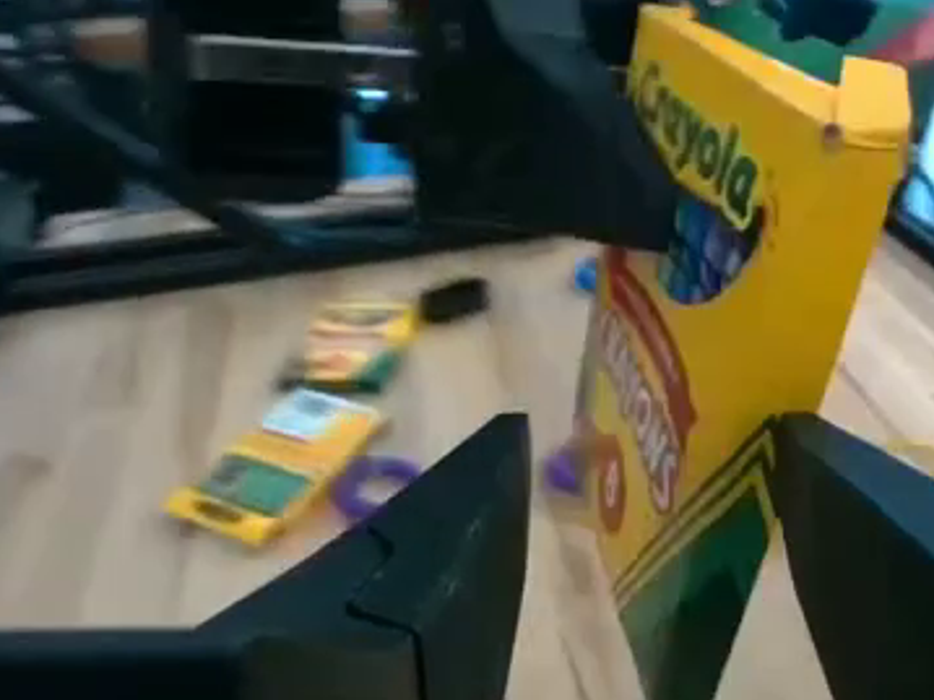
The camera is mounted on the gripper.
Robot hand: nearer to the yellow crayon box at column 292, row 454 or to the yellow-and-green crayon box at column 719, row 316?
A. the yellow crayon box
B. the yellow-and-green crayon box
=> B
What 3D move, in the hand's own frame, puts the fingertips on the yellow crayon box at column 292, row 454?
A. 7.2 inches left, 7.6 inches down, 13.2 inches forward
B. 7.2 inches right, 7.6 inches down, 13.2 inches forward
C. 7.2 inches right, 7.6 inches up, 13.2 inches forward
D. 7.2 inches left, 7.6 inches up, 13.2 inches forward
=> A
